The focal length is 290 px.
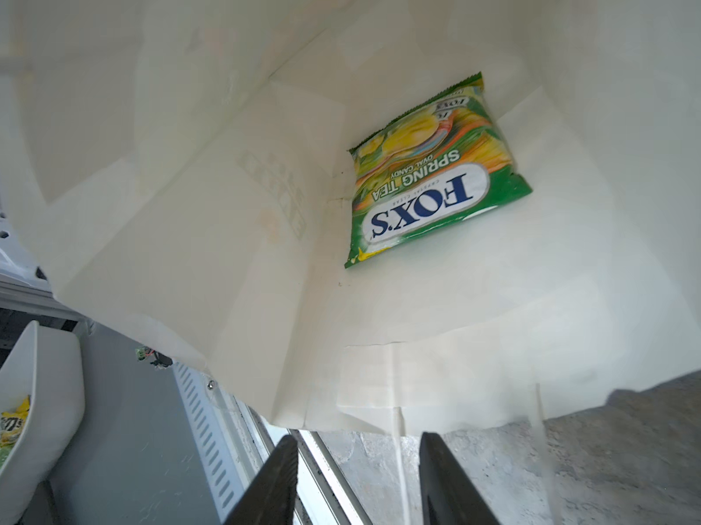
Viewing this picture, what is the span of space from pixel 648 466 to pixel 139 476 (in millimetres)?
498

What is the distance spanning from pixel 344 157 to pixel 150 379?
397mm

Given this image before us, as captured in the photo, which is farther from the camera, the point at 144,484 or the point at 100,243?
the point at 144,484

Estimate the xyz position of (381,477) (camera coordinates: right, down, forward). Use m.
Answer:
(0.023, 0.150, 0.209)

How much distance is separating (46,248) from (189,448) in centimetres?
31.7

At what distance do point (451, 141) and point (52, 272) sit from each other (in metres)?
0.229

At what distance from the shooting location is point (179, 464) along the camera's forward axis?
33.0 centimetres

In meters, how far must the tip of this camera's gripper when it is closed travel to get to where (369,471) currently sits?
0.156

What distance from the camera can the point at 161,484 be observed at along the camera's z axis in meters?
0.336

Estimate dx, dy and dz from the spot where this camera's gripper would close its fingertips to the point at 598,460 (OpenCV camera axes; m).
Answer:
(0.134, 0.045, 0.060)

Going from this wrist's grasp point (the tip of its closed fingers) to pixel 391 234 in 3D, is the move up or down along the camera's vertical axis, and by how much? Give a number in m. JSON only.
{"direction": "up", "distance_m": 0.074}

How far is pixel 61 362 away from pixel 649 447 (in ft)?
2.519

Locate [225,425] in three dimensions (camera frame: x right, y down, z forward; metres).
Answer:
(-0.133, 0.165, 0.311)

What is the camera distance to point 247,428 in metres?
0.296

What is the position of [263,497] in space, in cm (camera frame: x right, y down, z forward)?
(-2.0, 5.1, 6.5)

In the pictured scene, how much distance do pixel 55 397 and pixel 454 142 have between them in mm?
664

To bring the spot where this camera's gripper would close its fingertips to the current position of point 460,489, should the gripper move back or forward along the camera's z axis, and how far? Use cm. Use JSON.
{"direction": "back", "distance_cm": 2.6}

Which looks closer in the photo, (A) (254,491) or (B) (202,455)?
(A) (254,491)

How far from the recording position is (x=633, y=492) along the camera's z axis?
14.0 centimetres

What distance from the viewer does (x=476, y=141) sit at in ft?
0.692

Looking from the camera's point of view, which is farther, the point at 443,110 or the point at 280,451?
the point at 443,110

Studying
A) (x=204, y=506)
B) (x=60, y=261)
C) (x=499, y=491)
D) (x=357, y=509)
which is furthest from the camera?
(x=204, y=506)

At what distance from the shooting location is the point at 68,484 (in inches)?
17.94

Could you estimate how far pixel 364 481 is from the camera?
216 millimetres

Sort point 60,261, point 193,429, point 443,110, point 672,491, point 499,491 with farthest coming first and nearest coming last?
point 193,429 > point 443,110 > point 499,491 > point 672,491 > point 60,261

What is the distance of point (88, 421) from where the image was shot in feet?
1.597

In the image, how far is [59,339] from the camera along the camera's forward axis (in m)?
0.562
